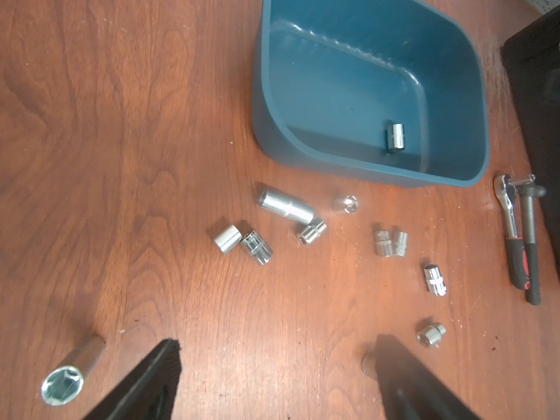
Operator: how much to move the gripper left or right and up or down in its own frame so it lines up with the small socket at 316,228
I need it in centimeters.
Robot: Right 3.2 centimeters, down 3.7 centimeters.
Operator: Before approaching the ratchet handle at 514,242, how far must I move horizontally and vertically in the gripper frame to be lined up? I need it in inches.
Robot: Right 12.8 inches, down 4.6 inches.
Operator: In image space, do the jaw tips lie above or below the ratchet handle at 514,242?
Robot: Below.
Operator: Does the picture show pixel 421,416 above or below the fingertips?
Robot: Below.
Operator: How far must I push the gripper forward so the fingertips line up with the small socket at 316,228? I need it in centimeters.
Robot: 13.0 centimeters.
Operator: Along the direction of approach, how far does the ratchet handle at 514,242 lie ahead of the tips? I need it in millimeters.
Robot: 221 millimeters.
